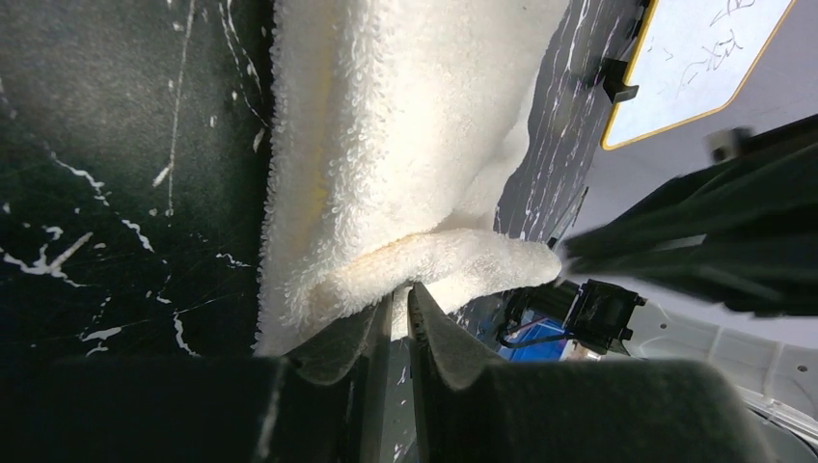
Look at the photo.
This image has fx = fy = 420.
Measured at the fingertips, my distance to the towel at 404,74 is 8 cm.
